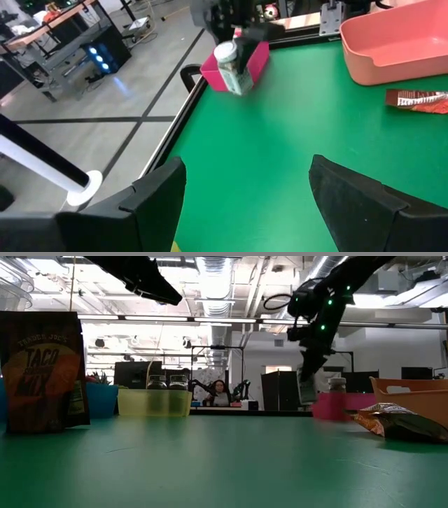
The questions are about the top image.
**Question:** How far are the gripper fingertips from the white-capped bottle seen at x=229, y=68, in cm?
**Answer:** 33.7

